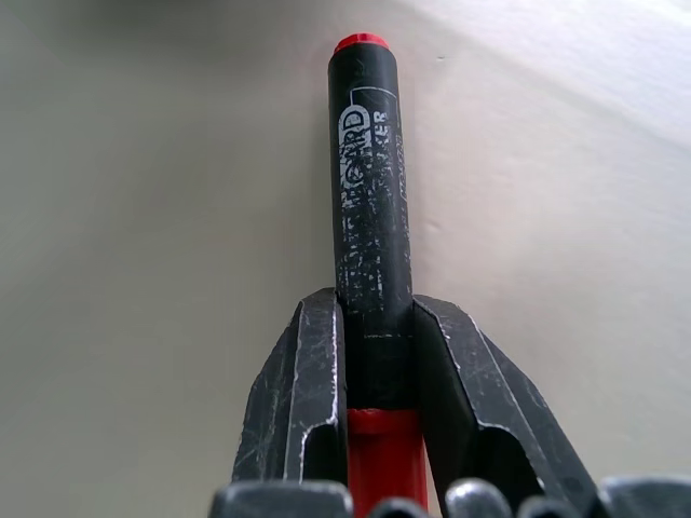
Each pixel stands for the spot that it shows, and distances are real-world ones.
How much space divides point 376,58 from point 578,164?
0.065 m

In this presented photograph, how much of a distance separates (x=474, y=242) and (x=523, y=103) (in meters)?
0.047

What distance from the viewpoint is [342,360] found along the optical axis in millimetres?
69

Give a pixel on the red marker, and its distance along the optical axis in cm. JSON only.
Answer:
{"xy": [370, 204], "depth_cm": 9.3}

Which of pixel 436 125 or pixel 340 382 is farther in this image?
pixel 436 125

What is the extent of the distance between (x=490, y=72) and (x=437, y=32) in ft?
0.067

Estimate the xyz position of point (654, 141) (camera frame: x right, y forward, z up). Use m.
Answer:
(0.093, 0.125, 0.035)

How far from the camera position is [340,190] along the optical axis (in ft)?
0.319

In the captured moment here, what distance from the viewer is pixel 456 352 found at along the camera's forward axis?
69 millimetres

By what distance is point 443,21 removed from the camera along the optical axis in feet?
0.427

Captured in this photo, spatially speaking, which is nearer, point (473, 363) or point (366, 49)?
point (473, 363)

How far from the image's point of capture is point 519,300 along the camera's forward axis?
0.356ft

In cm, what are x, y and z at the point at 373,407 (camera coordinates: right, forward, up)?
(0.6, 8.2, -2.8)

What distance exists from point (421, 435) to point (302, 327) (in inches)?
1.25

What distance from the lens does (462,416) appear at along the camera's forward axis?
6.1 centimetres

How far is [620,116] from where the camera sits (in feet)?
0.415

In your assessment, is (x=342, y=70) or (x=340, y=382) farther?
(x=342, y=70)

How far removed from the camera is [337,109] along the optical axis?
104 millimetres
